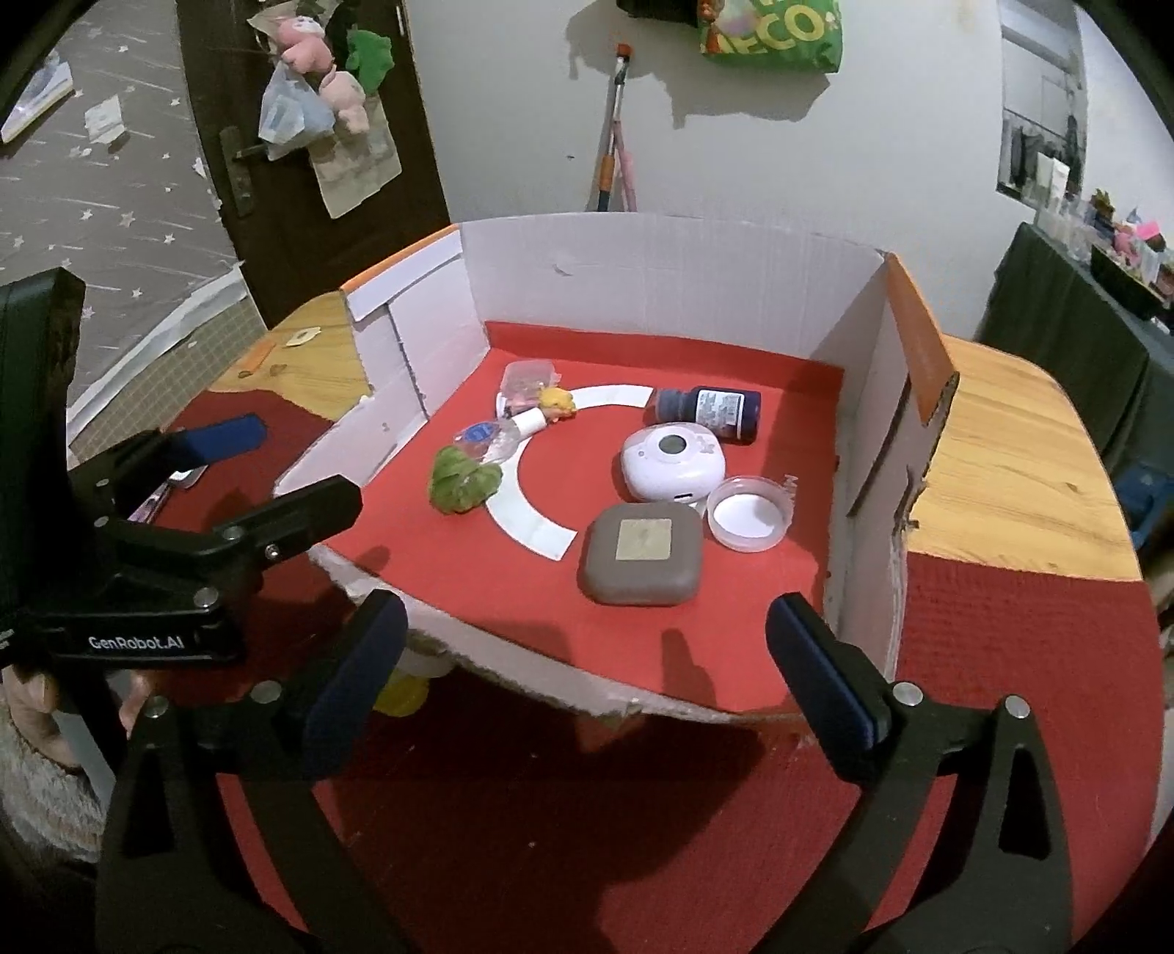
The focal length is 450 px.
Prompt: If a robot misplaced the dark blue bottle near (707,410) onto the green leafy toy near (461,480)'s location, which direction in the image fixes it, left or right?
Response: right

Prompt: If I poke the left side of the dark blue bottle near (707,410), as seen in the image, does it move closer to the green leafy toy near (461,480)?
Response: no

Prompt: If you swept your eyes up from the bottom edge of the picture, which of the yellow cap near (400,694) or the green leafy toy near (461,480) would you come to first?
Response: the yellow cap

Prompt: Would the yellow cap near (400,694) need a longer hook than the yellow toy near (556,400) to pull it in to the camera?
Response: no

